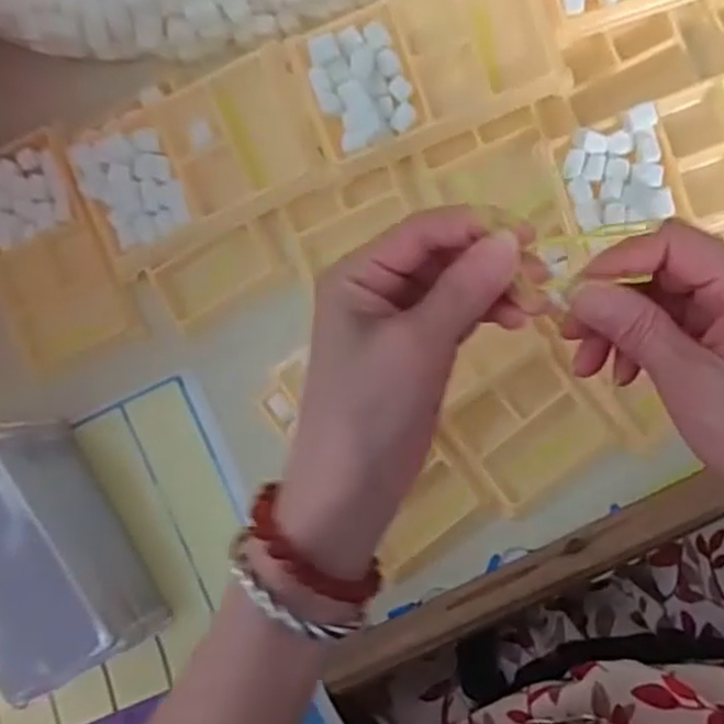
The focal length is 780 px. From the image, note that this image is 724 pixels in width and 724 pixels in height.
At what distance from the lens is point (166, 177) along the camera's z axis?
1.546 ft

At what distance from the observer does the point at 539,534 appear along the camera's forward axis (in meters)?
0.43

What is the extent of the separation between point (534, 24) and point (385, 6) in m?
0.08

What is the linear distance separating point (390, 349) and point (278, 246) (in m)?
0.21

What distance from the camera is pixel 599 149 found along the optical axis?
408 mm

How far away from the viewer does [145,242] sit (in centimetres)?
47.5

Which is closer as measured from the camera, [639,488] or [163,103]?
[639,488]

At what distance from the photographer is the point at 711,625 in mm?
418

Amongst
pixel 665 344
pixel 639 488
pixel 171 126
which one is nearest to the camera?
pixel 665 344

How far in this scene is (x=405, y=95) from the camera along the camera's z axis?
435 mm

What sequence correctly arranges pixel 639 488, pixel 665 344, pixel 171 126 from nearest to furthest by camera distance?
pixel 665 344, pixel 639 488, pixel 171 126

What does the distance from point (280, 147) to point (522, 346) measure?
17.0cm

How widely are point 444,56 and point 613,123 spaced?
96mm

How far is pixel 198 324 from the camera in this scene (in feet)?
1.59

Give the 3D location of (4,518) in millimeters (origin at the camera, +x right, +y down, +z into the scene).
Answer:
(-190, 87, 449)

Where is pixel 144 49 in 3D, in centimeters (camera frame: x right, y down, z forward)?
(-11.7, -17.1, 48.5)

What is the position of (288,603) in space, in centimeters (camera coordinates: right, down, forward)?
(-2.7, 9.3, 29.7)

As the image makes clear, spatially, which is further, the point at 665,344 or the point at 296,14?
the point at 296,14

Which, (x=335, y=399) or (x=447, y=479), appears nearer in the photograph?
(x=335, y=399)

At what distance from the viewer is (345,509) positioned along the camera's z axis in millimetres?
288

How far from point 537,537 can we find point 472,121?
0.23m

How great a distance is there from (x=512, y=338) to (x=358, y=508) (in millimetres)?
169

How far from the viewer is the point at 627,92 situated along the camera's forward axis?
42.6 centimetres
